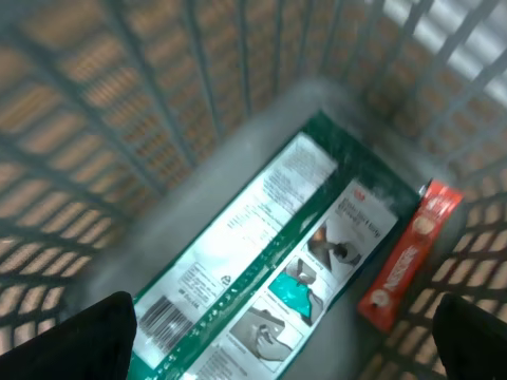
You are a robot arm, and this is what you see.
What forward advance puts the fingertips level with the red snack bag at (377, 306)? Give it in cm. 15.9 cm
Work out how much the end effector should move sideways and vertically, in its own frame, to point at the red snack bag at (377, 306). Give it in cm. right by 8.6 cm and down by 15.6 cm
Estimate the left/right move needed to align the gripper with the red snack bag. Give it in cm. right by 8.6 cm
